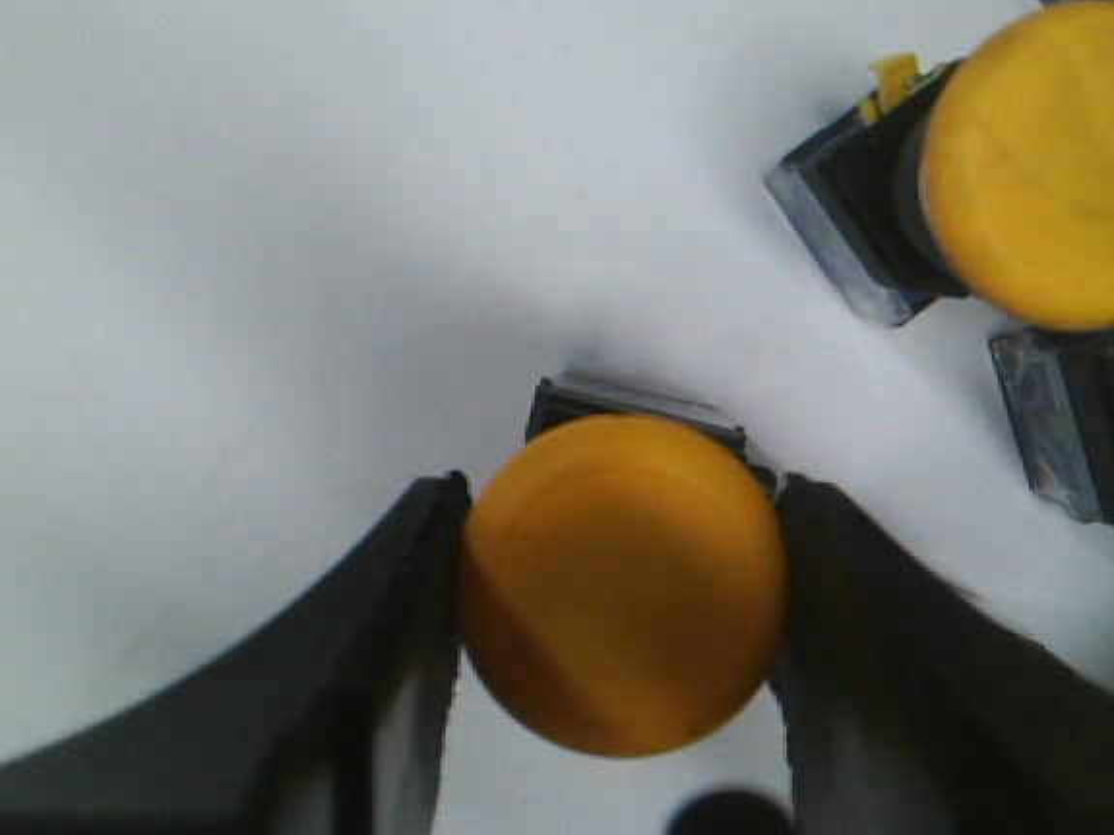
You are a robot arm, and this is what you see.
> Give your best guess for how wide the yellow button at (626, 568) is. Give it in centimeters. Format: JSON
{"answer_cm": 3.8}
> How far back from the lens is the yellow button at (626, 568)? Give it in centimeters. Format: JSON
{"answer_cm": 10.8}
